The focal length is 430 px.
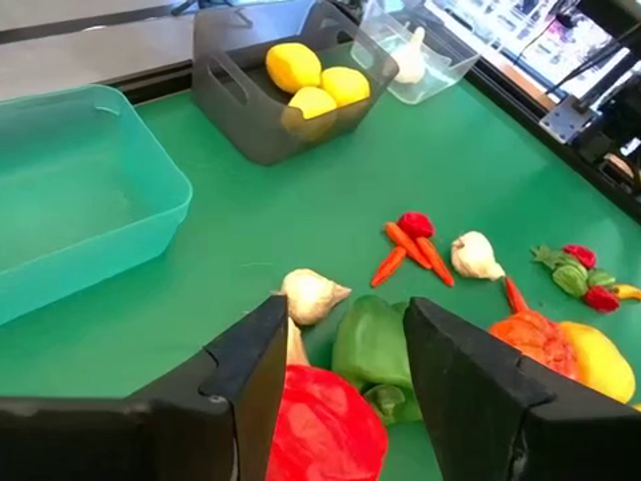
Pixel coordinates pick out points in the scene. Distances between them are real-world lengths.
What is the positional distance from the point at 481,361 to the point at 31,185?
0.351 metres

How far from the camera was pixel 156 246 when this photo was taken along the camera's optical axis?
12.22 inches

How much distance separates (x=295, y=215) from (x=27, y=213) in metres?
0.216

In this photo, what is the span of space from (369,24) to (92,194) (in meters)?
0.426

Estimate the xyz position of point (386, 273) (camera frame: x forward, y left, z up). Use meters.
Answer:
(0.396, -0.059, -0.030)

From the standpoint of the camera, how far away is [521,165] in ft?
2.030

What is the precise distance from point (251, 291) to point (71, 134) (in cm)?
18.6

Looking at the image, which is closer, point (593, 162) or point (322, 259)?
point (322, 259)

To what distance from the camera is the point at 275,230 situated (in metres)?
0.385

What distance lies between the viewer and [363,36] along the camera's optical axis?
48.7cm

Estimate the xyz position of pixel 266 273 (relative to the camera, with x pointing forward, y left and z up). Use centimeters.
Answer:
(35.5, 4.5, -2.7)

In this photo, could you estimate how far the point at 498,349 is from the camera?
8.0 centimetres

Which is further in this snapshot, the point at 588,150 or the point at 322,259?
the point at 588,150

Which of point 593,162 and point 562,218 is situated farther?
point 593,162

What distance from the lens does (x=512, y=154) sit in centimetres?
62.7

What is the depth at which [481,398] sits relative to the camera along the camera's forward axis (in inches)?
2.70

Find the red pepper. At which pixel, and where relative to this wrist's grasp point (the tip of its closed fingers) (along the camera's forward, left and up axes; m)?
[321,421], offset (0.122, 0.004, -0.077)

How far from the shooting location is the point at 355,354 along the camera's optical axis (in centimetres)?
27.8
